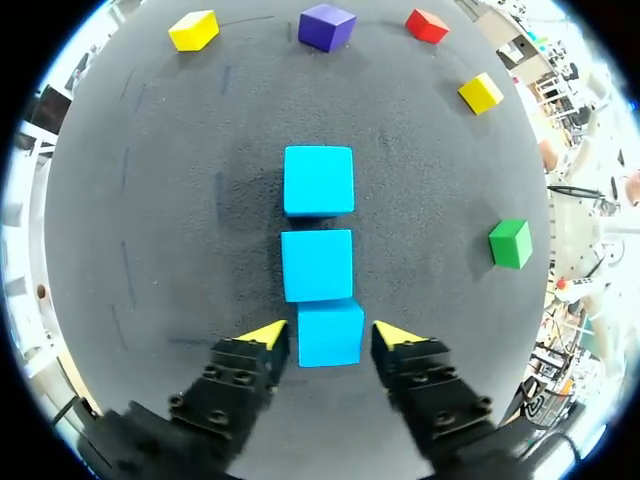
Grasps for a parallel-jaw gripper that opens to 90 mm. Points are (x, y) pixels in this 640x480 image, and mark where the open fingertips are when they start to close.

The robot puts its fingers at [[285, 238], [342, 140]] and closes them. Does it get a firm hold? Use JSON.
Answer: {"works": false, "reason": "blocked"}

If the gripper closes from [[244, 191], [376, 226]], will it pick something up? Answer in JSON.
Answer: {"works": false, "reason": "blocked"}

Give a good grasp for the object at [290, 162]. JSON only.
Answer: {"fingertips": [[265, 189], [362, 189]]}

